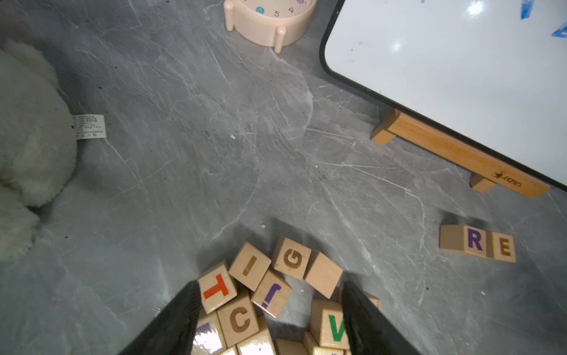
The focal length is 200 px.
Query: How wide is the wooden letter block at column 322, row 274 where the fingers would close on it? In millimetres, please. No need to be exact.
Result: roughly 33 mm
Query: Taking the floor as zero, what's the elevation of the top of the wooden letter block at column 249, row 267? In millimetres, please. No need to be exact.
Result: roughly 30 mm
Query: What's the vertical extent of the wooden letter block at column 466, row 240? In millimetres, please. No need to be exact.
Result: roughly 30 mm
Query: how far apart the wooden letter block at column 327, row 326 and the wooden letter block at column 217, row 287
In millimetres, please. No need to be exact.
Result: roughly 106 mm
